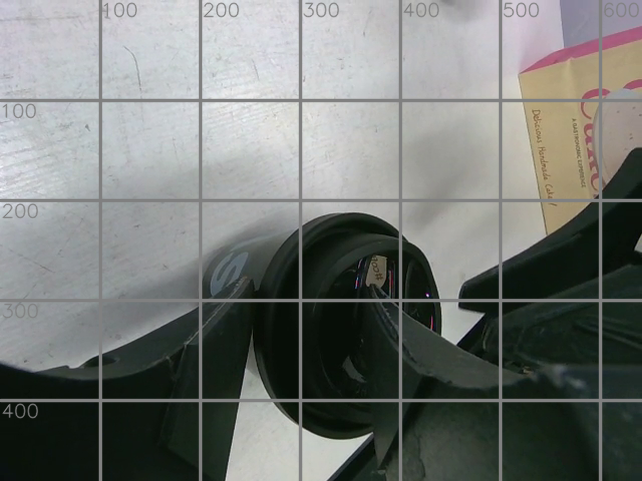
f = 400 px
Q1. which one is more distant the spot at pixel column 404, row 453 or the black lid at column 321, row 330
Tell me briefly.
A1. The black lid at column 321, row 330 is deeper.

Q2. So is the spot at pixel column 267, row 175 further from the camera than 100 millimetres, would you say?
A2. yep

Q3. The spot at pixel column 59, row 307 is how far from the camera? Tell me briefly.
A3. Depth: 174 millimetres.

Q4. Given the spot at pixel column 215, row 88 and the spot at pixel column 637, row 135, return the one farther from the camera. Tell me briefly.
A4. It's the spot at pixel column 637, row 135.

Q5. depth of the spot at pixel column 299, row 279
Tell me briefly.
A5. It's about 141 millimetres away.

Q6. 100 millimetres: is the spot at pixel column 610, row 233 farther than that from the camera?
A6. yep

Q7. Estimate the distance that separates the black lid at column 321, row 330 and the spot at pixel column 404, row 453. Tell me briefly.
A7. I'd say 64 millimetres.

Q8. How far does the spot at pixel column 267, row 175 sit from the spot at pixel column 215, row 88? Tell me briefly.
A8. It's about 56 millimetres.

